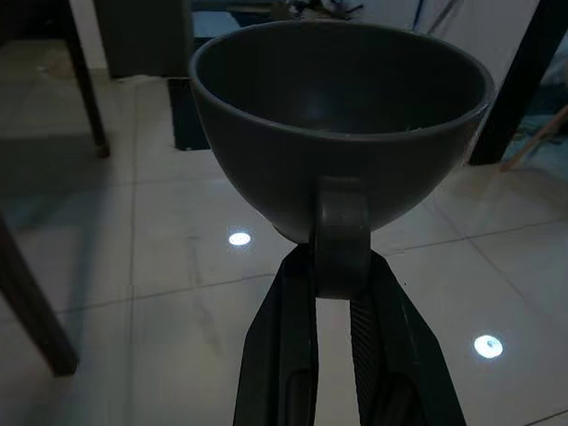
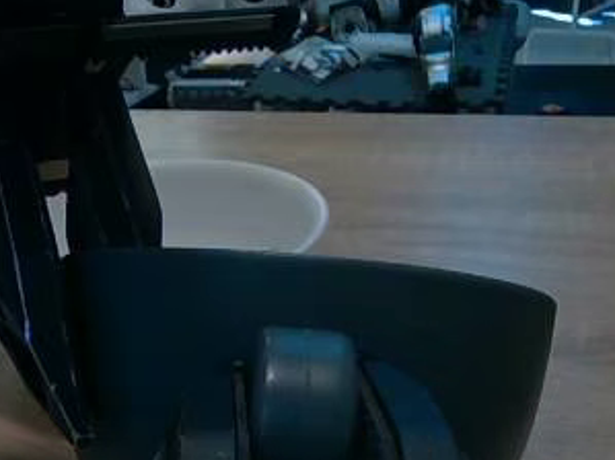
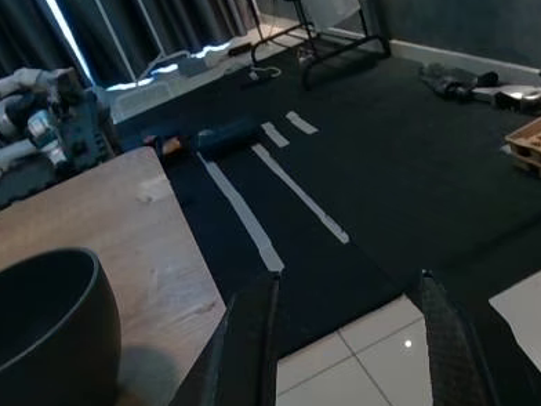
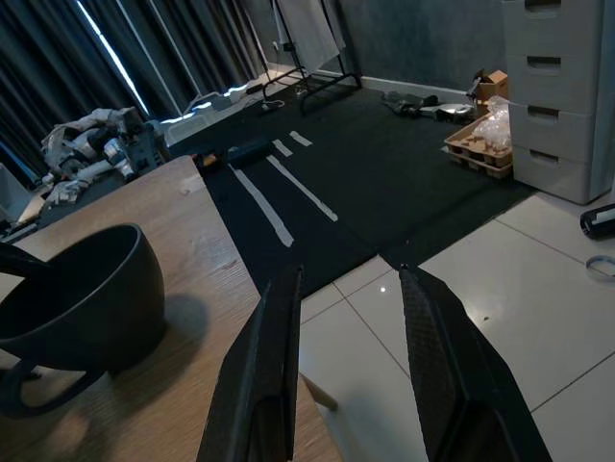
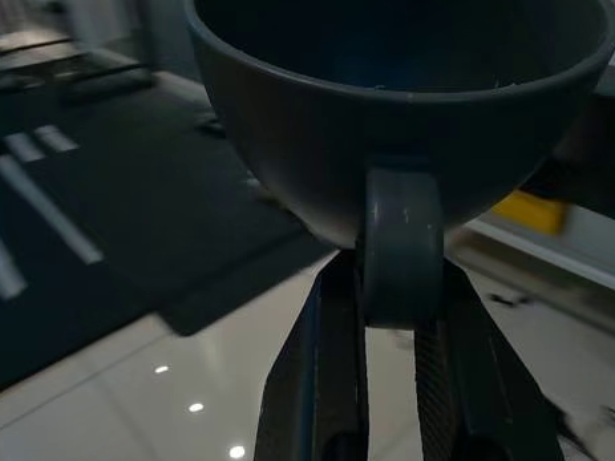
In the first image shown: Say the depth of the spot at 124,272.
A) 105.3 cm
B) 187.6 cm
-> A
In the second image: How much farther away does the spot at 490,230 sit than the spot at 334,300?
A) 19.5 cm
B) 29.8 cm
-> B
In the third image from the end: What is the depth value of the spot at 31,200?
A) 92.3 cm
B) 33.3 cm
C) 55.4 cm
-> C
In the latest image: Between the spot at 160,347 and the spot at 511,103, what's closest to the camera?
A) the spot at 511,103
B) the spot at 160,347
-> A
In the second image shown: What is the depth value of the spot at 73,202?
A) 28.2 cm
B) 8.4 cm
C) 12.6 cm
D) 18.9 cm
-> D
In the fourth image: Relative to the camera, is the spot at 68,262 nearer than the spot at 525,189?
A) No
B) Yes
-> B
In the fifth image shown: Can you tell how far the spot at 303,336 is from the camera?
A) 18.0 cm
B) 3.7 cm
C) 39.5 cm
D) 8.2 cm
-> D
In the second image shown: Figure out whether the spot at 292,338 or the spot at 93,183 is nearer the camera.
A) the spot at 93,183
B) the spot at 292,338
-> B
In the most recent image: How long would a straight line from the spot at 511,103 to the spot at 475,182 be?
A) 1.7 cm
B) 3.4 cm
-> A
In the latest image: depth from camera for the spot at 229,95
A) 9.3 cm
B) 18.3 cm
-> A
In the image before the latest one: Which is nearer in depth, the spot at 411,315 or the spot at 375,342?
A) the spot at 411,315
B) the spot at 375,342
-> A
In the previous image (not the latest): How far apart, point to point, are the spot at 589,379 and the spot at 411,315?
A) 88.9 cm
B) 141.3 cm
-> A
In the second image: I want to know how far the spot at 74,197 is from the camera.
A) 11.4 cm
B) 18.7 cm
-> B
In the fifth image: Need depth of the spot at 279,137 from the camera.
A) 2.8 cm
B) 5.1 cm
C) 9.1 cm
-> C
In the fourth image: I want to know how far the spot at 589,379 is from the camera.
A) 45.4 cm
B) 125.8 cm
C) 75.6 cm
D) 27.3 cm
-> C
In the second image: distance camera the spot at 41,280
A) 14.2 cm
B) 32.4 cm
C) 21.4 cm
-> A
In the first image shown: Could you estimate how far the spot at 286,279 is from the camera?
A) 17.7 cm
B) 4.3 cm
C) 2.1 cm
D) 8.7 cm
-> D
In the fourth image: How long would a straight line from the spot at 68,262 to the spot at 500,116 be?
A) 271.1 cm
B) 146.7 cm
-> B
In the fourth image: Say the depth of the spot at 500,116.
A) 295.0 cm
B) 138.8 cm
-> B
